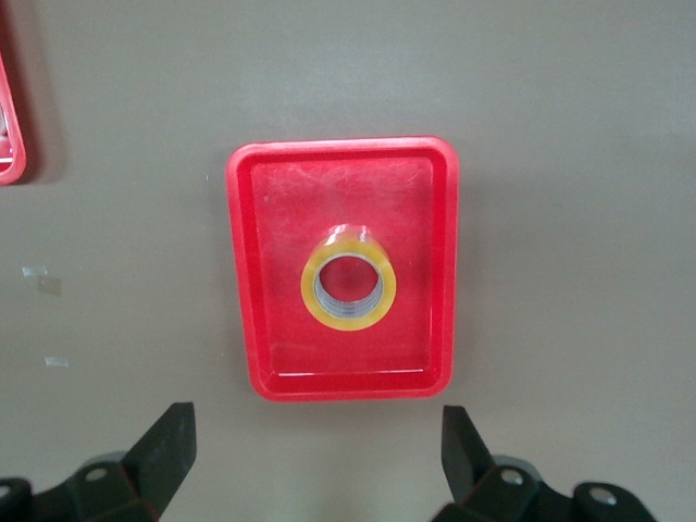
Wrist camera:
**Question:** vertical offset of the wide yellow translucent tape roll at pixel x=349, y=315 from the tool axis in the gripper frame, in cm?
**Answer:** Down: 4.6 cm.

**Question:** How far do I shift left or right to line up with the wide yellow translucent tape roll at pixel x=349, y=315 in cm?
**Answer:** Right: 1.3 cm.

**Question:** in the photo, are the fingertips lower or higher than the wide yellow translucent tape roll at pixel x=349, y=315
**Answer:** Lower.

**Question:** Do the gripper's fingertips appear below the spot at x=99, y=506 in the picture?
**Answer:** No.

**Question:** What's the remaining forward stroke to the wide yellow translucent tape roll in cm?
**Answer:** 34.9 cm.

